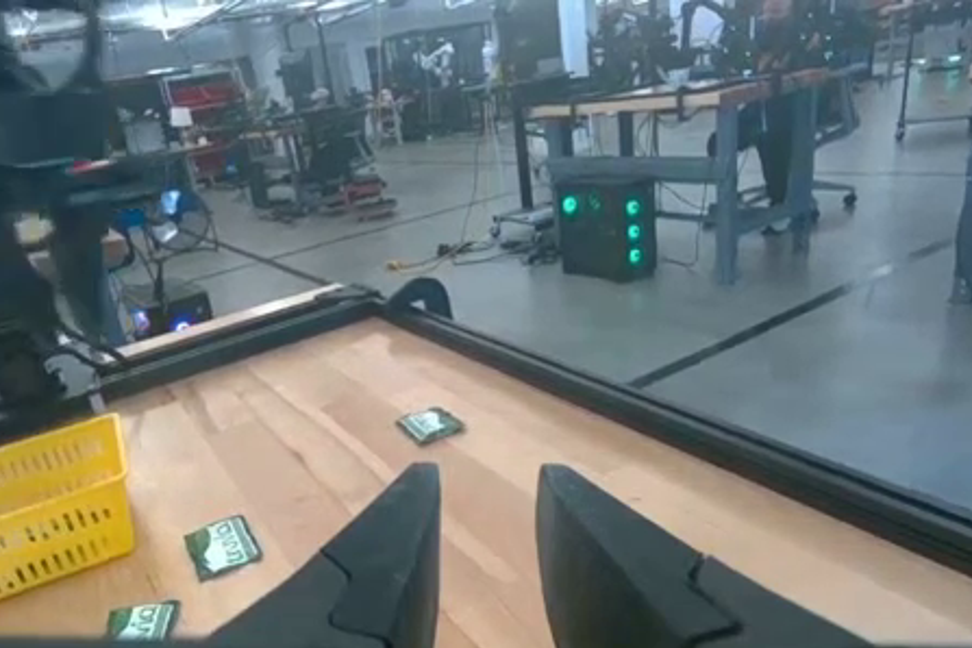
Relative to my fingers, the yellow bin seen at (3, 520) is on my left.
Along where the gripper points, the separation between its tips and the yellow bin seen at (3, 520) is 245 mm.
